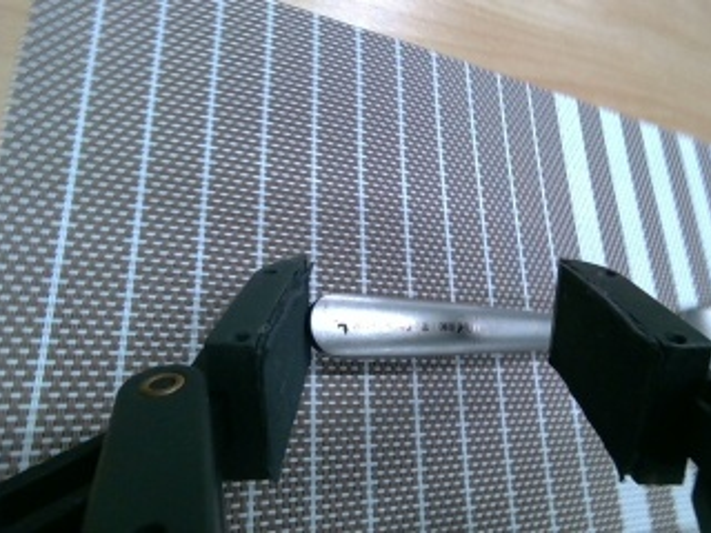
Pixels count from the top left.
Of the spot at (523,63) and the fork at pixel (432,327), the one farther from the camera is the spot at (523,63).
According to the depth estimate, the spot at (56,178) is 0.10 metres from the camera.
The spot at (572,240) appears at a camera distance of 0.15 metres.
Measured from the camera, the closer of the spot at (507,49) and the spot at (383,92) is the spot at (383,92).
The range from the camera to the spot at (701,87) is 0.21 metres.
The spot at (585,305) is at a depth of 0.08 metres.
